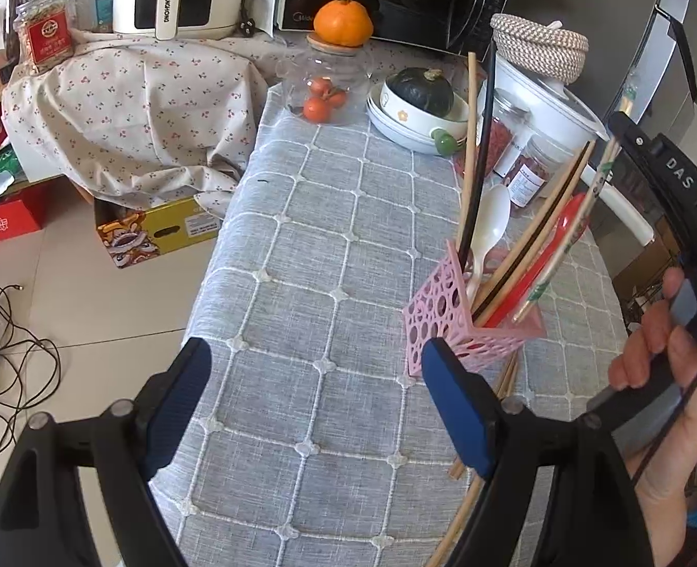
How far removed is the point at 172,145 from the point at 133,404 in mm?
534

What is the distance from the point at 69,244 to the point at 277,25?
2.186ft

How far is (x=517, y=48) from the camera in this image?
32.7 centimetres

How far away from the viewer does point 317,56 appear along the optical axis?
358 millimetres

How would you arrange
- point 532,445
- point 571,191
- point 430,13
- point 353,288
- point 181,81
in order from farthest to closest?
point 430,13 → point 181,81 → point 353,288 → point 571,191 → point 532,445

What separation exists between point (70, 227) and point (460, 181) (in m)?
0.86

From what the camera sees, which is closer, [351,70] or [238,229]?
[238,229]

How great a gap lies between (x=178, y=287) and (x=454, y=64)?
76.3 centimetres

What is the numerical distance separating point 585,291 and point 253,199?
0.48 metres

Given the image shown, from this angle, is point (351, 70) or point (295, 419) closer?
point (295, 419)

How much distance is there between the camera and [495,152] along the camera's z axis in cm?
39.5

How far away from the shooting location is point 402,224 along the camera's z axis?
1.173ft

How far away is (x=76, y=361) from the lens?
1.415ft

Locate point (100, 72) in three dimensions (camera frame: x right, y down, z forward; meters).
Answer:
(-0.376, -0.321, 0.295)

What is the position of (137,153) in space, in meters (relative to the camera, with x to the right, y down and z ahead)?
(-0.357, -0.219, 0.422)

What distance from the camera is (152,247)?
0.56 meters

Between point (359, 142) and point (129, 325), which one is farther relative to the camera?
point (129, 325)

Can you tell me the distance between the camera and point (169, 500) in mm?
160

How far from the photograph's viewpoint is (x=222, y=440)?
0.653 feet

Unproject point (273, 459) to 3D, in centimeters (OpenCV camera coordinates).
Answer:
(-5.1, 12.9, 20.3)

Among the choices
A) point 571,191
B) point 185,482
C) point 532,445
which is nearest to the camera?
point 532,445

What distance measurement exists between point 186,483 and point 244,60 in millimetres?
542

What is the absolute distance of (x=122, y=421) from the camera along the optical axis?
60mm
